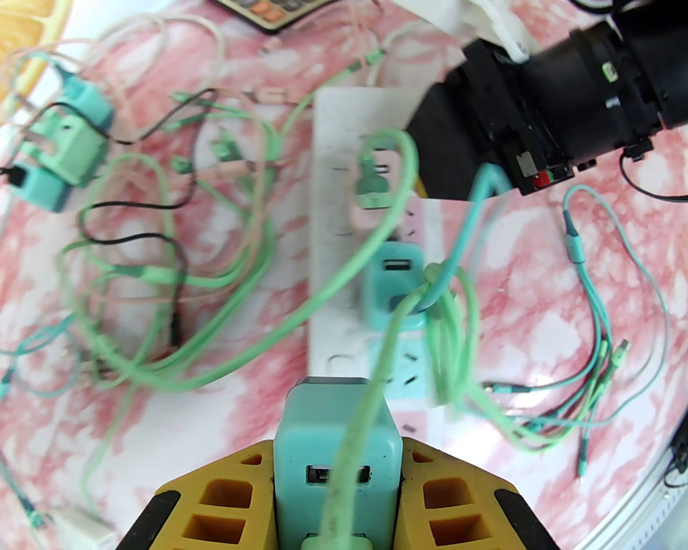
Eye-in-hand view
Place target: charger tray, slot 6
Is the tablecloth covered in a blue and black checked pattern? No, the surface has a pink and white marbled pattern.
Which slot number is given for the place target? Slot 6
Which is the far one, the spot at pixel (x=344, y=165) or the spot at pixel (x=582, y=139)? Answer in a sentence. The spot at pixel (x=344, y=165) is farther.
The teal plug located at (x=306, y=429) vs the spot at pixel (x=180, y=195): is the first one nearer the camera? yep
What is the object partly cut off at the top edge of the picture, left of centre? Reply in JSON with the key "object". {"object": "calculator"}
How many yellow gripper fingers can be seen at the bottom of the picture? There are two yellow gripper fingers.
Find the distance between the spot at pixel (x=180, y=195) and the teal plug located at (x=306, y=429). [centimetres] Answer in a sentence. It comes to 23.0 centimetres.
